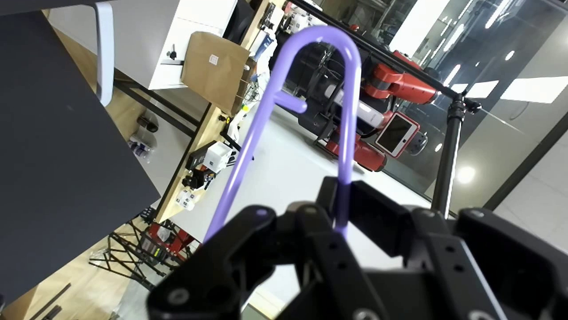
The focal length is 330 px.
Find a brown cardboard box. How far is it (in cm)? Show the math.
Pixel: (215, 76)
Edges: (185, 60), (246, 84)
Size in the image = √((246 − 185)² + (84 − 60)²) = 66 px
Physical size ≈ 28.4 cm
Depth = focal length × physical size ÷ size in the image = 330 × 28.4 ÷ 66 = 142.0 cm
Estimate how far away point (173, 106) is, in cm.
203.9
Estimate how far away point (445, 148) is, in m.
0.553
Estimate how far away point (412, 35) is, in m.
2.650
